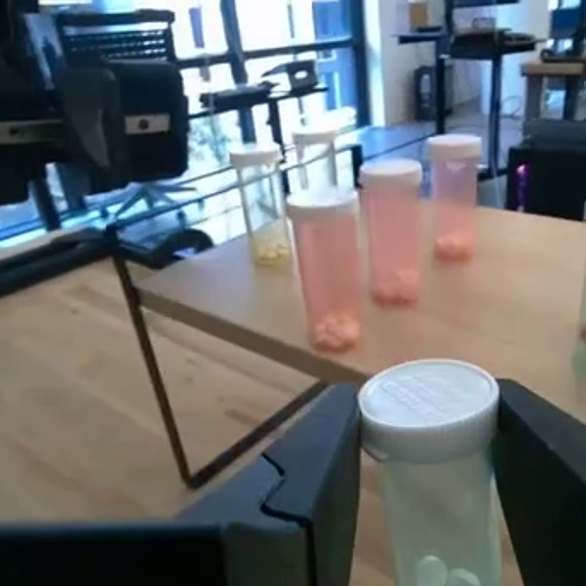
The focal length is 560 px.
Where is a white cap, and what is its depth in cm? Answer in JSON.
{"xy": [429, 401], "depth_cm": 9.6}
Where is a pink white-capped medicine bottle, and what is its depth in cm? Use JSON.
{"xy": [453, 148], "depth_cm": 27.0}
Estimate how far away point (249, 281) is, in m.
0.29
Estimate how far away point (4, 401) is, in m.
0.46
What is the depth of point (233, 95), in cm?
268.1
